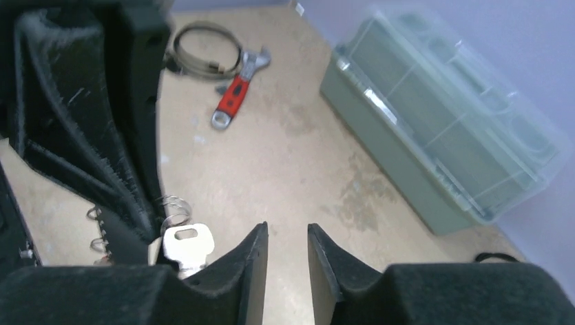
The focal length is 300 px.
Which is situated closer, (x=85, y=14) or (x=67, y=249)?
(x=85, y=14)

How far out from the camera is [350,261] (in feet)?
0.292

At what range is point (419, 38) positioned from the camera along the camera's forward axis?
0.509 m

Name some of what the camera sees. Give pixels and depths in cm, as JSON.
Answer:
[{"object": "key", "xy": [188, 246], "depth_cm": 16.5}]

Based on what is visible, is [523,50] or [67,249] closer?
[67,249]

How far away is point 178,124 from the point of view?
0.511m

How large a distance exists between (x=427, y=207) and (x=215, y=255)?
383 millimetres

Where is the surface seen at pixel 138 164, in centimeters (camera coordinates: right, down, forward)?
(-7.7, 0.1, 15.5)

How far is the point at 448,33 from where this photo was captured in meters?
0.564

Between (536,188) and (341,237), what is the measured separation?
287mm

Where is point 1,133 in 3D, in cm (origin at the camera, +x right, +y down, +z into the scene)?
(-13.8, -1.4, 14.5)

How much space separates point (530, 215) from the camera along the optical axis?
59.9 centimetres

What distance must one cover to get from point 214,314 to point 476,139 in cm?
49.5

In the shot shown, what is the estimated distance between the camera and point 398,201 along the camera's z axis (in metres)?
0.581

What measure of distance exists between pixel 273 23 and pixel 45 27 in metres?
0.745

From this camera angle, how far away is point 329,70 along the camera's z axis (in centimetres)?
62.0

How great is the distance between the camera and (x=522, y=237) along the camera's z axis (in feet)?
2.047

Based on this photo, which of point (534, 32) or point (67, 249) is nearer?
point (67, 249)
